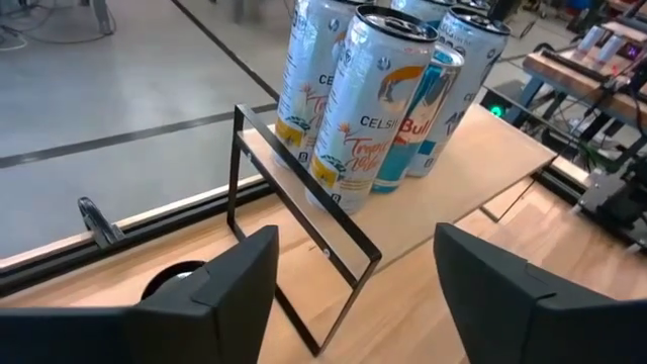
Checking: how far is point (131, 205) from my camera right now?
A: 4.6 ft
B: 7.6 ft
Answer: A
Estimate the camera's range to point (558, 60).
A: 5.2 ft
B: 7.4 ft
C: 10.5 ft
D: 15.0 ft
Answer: A
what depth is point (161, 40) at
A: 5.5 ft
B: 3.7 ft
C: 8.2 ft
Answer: C
